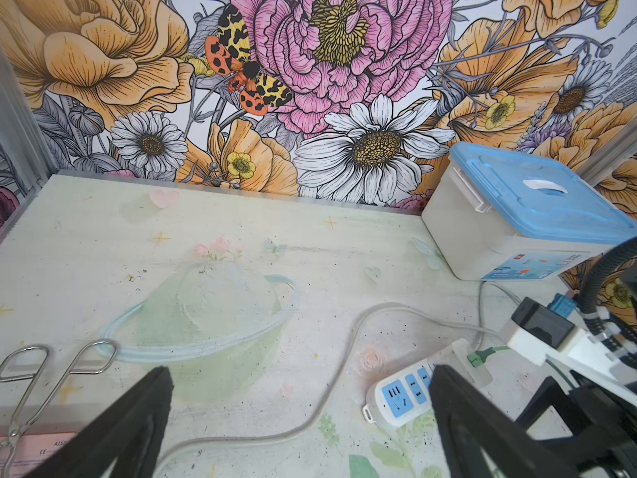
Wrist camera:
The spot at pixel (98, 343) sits 0.325m from the camera.
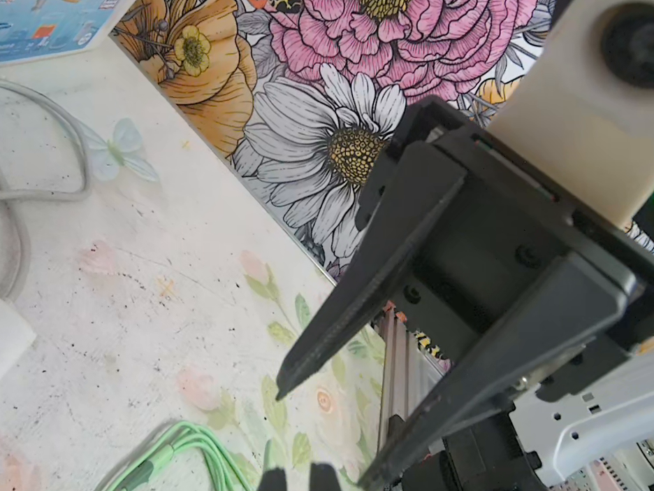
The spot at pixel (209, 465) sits 0.355m from the camera.
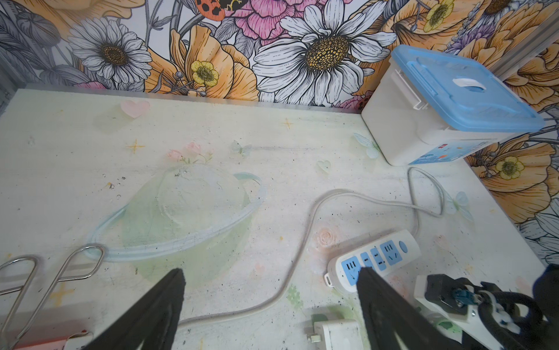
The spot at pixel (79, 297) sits 0.246m from the camera.
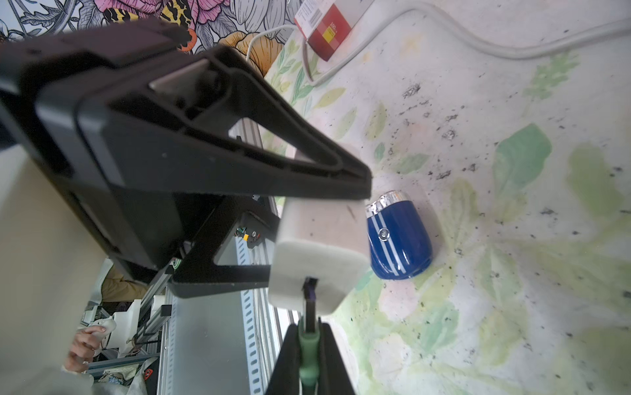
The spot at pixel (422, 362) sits 0.177m from the camera.
